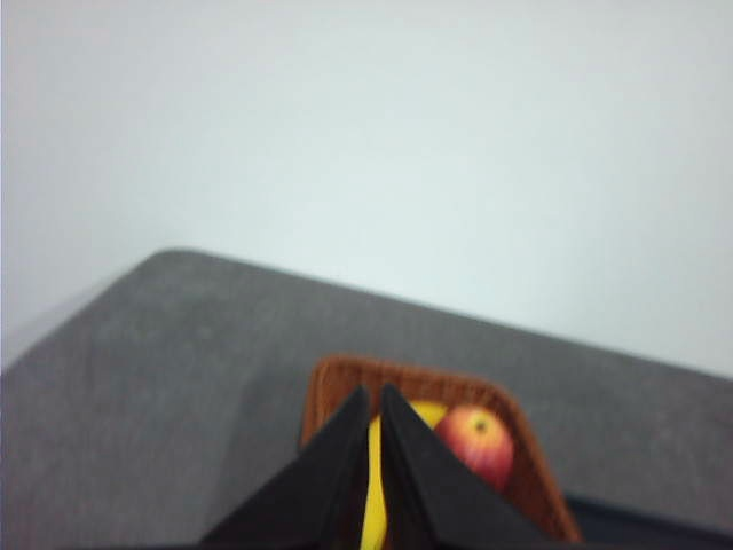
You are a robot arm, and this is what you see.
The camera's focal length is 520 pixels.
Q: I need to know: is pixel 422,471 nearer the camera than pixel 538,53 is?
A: Yes.
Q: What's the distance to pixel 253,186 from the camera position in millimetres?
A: 725 mm.
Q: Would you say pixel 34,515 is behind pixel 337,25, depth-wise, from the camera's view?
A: No.
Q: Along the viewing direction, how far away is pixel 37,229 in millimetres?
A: 761 mm.
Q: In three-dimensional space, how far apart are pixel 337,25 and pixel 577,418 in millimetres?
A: 550 mm.
